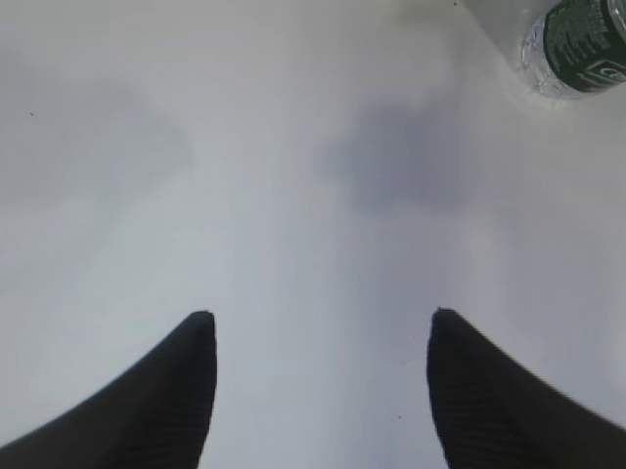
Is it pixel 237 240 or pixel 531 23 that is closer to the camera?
pixel 237 240

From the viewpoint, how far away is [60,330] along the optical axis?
27.4 centimetres

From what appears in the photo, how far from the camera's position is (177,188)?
0.282 metres

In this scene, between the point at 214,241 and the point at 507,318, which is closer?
the point at 214,241

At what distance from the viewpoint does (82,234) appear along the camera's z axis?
0.905 feet

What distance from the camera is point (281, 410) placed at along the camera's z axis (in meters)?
0.288

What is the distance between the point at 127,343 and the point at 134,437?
22.5cm

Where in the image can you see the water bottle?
(577, 44)

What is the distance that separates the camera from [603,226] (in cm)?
31.2

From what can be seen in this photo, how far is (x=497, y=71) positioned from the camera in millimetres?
304

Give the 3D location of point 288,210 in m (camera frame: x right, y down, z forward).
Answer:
(-0.015, -0.005, 0.289)

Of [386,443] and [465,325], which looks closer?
[465,325]

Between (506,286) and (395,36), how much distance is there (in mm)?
170

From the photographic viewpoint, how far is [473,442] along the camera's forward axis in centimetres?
9.1

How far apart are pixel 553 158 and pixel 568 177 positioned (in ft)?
0.052

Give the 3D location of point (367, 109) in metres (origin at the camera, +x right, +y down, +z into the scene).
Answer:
(0.033, -0.067, 0.295)

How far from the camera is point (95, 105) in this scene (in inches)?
10.90

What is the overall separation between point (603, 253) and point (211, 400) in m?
0.289
